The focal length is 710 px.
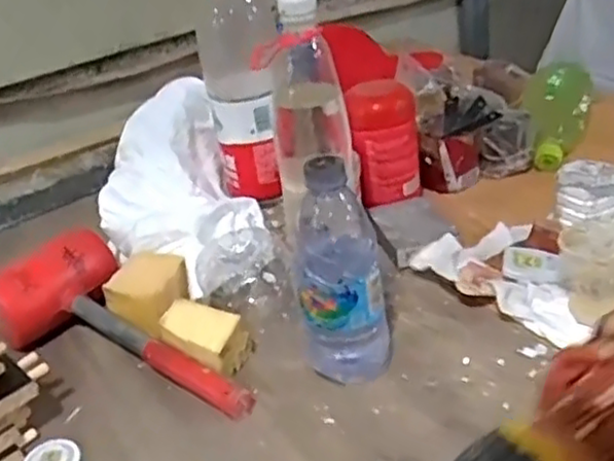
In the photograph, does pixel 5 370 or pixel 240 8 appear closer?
pixel 5 370

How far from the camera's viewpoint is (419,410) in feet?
1.84

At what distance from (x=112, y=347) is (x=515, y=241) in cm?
41.1

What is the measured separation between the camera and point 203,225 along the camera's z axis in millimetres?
703

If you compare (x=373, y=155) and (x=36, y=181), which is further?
(x=36, y=181)

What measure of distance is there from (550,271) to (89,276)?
441 millimetres

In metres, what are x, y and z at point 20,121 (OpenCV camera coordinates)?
(-0.450, -0.170, 1.101)

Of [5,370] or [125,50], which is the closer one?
[5,370]

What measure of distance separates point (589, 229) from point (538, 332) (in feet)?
0.37

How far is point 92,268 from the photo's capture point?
0.70m

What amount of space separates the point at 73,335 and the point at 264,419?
24.4 cm

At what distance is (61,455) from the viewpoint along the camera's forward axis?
34.2 cm

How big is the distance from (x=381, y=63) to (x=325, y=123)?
1.827ft

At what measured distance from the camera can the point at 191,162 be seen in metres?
0.81

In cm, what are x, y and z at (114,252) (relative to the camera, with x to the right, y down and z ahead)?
(-20.8, 2.4, 76.4)

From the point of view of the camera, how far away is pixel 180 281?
0.69 m

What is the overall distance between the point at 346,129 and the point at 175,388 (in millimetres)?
271

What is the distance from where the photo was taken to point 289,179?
663 mm

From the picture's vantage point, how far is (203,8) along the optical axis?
2.427 ft

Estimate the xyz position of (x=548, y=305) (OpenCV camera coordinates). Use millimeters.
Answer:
(212, 65, 632)

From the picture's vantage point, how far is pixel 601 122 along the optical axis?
2.964 feet

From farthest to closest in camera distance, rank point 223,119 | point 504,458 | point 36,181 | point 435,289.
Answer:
point 36,181 → point 223,119 → point 435,289 → point 504,458

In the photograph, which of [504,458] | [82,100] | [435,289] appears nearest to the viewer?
[504,458]
